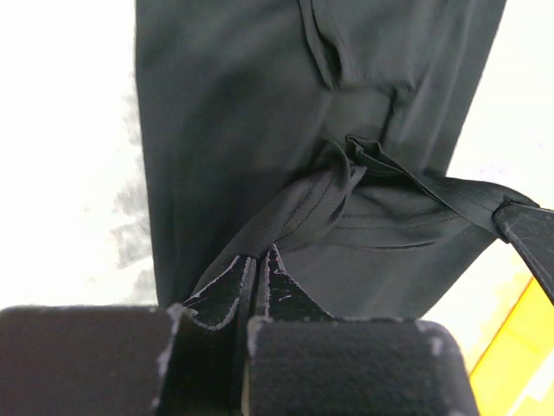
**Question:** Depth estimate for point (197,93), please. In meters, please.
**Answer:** About 0.170m

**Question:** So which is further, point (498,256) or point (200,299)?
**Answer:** Point (498,256)

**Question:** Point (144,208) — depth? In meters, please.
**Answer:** About 0.182m

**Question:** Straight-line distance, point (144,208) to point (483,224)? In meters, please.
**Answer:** About 0.195m

